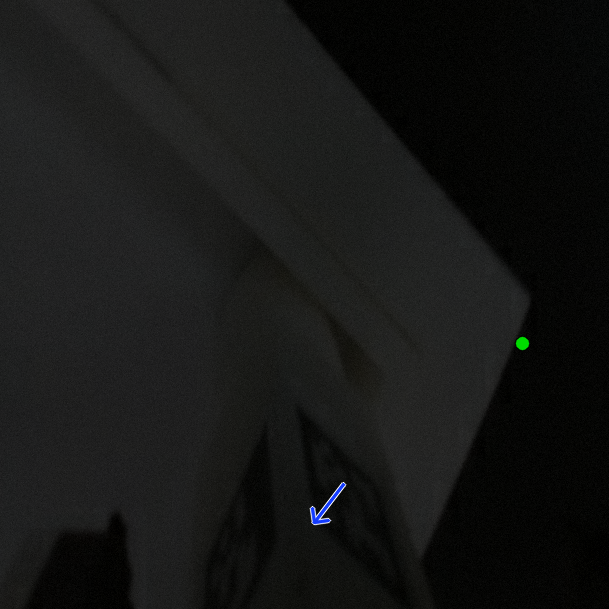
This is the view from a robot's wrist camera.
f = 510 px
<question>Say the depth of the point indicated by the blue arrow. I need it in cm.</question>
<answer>7.0 centimeters</answer>
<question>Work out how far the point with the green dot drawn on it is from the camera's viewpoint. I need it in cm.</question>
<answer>16.5 centimeters</answer>
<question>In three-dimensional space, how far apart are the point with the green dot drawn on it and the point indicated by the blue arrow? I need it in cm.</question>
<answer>11.7 centimeters</answer>
